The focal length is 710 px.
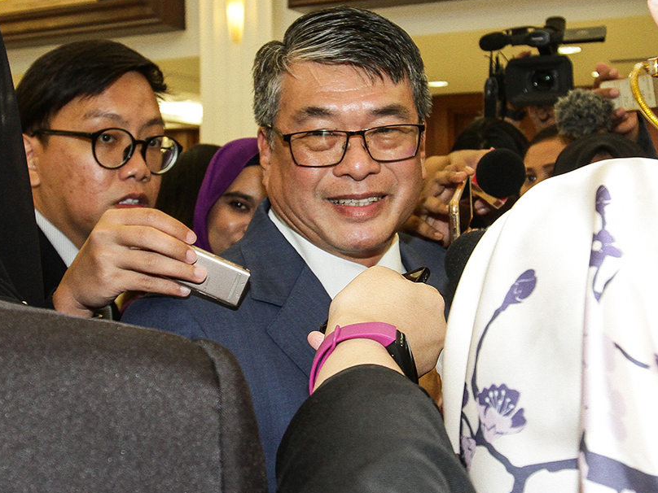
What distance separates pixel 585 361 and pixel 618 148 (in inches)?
50.8

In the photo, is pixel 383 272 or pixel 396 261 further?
pixel 396 261

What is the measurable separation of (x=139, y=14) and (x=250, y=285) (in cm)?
318

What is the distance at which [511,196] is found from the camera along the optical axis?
141cm

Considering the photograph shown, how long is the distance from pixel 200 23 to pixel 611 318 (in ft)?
12.5

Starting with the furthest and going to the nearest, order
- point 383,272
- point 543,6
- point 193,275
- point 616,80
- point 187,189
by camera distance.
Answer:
1. point 543,6
2. point 187,189
3. point 616,80
4. point 193,275
5. point 383,272

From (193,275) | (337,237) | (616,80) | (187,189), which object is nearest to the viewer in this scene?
(193,275)

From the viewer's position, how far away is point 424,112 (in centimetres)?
150

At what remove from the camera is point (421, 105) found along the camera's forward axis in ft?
4.85

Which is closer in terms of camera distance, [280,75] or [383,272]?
[383,272]

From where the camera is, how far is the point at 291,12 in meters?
3.82

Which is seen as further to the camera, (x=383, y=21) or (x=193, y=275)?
(x=383, y=21)

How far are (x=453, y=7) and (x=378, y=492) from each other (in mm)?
3466

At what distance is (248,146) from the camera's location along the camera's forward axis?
2202 millimetres

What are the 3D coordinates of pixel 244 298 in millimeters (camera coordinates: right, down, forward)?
(-147, 92, 1245)

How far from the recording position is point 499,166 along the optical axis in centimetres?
139

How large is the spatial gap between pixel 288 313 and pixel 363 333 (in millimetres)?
576

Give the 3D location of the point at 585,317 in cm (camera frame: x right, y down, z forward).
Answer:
(18, 5, 51)

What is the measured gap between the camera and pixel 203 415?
1.29ft

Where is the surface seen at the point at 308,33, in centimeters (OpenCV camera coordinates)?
(-4, -41, 138)

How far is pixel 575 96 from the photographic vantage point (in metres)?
2.00

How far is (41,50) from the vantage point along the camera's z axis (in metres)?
4.48

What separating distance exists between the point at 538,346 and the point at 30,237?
64cm
